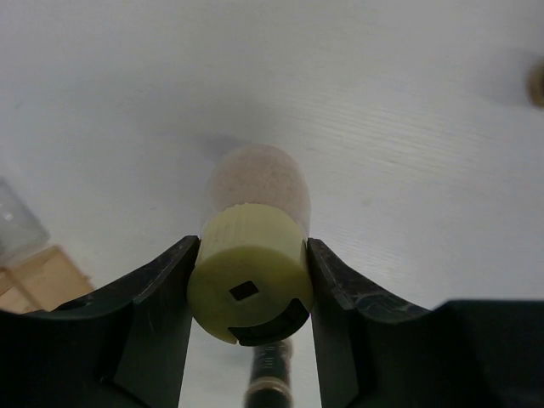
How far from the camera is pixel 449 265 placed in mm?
298

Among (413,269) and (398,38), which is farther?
(413,269)

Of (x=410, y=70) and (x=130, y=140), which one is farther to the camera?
(x=130, y=140)

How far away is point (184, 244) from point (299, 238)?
1.80 inches

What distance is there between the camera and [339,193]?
11.43 inches

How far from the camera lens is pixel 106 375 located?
0.066 metres

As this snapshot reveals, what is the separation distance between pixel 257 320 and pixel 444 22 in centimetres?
26.4

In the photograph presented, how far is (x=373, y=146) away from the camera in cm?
27.9

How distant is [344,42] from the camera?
0.858 ft

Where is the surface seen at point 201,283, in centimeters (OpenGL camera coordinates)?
(-2.3, -2.7, -12.0)

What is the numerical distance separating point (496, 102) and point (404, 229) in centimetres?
12.5

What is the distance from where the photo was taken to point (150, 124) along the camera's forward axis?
0.947ft

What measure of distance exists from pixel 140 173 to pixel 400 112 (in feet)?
0.753

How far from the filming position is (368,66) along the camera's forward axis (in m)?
0.264

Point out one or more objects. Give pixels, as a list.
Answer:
- cream-capped jar [256,182]

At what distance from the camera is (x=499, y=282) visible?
298mm

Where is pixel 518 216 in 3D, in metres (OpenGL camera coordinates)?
(0.217, -0.008, -0.283)
